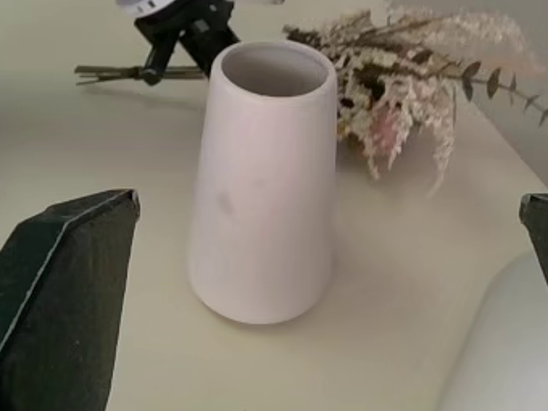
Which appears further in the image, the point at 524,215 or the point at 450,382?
the point at 450,382

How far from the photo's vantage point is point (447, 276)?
38.5cm

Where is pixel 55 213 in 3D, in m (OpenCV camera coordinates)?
(-0.027, 0.001, 0.081)

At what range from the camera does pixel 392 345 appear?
0.346 meters

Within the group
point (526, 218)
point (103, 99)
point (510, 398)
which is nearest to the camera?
point (526, 218)

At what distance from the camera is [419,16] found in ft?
1.401

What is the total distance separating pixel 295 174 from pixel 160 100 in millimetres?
234

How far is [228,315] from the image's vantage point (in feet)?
1.109

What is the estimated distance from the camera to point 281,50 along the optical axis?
30.0 centimetres

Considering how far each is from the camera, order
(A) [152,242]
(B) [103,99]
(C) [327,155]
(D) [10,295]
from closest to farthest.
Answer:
(D) [10,295] < (C) [327,155] < (A) [152,242] < (B) [103,99]

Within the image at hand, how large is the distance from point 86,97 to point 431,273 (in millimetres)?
285

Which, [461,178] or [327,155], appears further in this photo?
[461,178]

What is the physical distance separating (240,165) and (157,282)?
4.35 inches

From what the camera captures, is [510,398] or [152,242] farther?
[152,242]

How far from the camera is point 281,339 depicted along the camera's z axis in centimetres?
34.3

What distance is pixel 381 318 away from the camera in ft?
1.176

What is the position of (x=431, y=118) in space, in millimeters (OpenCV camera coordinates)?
(107, -60, 431)

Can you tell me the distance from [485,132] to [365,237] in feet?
0.538

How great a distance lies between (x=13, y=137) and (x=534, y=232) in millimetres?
411

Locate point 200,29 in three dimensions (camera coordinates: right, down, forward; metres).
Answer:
(-0.051, -0.122, 0.434)

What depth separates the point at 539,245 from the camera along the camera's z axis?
0.333ft

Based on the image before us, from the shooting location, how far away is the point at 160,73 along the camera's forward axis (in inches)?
17.97

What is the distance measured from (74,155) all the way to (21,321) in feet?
1.281
